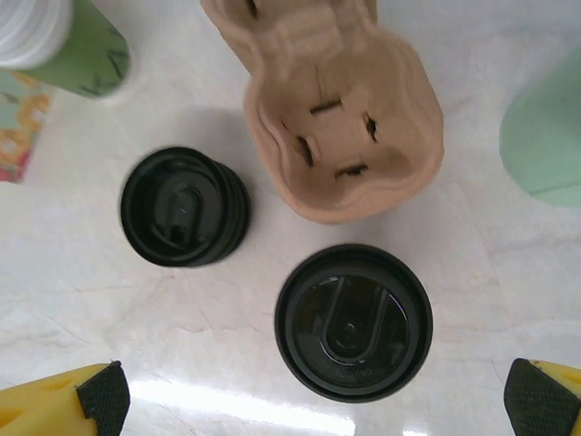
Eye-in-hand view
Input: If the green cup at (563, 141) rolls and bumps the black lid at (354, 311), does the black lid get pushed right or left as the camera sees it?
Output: left
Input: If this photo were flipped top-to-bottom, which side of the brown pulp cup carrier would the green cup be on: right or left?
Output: right
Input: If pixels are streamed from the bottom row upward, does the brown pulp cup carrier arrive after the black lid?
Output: yes
